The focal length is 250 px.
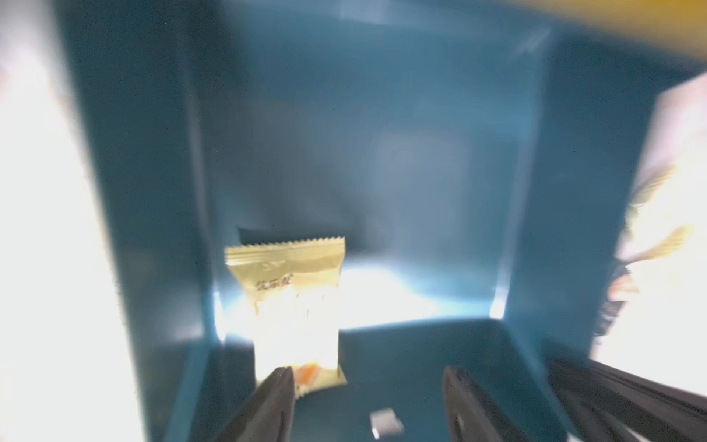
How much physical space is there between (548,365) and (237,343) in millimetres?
183

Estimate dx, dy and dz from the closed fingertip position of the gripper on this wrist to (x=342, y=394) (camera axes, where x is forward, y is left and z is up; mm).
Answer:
(59, 9, -47)

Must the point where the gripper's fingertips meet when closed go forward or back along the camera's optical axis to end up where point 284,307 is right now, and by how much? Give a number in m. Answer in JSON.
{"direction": "forward", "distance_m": 0.040}

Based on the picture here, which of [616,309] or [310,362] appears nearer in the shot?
[310,362]

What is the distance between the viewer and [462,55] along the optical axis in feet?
0.463

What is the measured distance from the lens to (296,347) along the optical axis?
0.465 ft

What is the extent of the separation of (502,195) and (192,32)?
7.51 inches

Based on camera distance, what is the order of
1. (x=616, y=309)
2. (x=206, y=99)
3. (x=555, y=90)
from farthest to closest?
(x=616, y=309), (x=555, y=90), (x=206, y=99)

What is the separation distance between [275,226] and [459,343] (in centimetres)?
15.0

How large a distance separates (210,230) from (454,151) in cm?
14.6

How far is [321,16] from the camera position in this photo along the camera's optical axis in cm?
12.2

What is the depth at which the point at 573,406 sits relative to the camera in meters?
0.118

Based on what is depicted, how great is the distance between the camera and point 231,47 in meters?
0.116

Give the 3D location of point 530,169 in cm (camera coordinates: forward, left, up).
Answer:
(16.1, -11.3, 3.5)

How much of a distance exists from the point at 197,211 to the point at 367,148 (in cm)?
9.4

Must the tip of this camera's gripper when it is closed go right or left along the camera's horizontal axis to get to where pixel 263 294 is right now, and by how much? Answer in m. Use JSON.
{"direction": "left", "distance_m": 0.049}

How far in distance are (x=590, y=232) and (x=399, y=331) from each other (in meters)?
0.121

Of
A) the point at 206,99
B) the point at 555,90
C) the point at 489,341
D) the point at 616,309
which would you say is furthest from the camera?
the point at 616,309

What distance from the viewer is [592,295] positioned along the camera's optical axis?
13.0cm

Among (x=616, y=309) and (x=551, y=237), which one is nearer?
(x=551, y=237)

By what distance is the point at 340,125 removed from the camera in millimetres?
134

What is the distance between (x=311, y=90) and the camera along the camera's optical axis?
0.128 m

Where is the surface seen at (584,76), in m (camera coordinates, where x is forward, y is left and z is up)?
(0.132, -0.122, 0.076)

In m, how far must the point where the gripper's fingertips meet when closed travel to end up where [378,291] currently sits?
0.067

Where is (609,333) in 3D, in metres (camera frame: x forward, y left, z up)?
(0.290, -0.297, -0.118)

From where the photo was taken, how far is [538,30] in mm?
139

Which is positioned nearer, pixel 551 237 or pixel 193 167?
pixel 193 167
